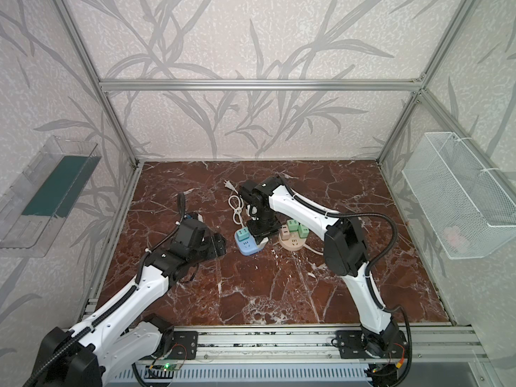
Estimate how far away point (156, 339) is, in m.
0.62
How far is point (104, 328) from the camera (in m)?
0.44
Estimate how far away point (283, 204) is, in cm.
65.2
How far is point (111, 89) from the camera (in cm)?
98.0
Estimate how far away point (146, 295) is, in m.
0.51
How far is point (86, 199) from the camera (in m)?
0.93
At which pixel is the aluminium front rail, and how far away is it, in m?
(442, 343), 0.769 m
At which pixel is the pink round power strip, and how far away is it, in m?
(295, 242), 0.939 m
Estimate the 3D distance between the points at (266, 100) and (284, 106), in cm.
7.7
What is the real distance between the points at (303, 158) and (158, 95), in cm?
71.4
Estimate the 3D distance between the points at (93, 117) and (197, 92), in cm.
39.5
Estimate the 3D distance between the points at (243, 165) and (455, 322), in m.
0.95
